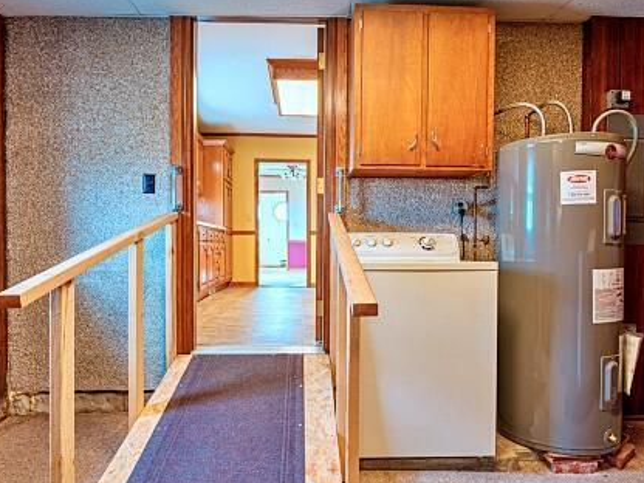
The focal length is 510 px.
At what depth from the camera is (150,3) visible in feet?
9.31

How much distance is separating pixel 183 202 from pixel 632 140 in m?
2.63

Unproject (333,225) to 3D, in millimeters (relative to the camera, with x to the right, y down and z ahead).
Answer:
(49, -67, 2159)

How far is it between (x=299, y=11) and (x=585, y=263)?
79.3 inches

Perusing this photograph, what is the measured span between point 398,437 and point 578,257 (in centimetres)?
119

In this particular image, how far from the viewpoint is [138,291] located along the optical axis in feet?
7.31

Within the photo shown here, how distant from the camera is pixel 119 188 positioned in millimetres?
3040

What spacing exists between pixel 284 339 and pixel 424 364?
1422 mm

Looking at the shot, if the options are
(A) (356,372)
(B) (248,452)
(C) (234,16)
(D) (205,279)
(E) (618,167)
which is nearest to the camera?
(A) (356,372)

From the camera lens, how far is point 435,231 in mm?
3007

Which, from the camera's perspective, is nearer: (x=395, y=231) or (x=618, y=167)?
(x=618, y=167)

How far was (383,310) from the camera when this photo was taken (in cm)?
239

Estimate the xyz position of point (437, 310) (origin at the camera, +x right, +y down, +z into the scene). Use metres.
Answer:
(0.55, 0.33, 2.41)

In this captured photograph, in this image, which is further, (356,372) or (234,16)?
(234,16)

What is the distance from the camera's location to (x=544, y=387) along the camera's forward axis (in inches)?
95.6

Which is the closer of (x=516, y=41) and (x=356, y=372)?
(x=356, y=372)

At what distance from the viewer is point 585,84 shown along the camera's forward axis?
3.04 metres

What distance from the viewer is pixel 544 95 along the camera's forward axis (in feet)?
9.98

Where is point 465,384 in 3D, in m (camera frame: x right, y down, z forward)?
(0.68, 0.68, 2.41)

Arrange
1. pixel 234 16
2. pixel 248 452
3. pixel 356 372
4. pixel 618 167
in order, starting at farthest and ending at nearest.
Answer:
pixel 234 16, pixel 618 167, pixel 248 452, pixel 356 372

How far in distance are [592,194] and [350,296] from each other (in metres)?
1.52

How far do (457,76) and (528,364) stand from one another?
59.7 inches

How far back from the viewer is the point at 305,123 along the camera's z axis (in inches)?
276
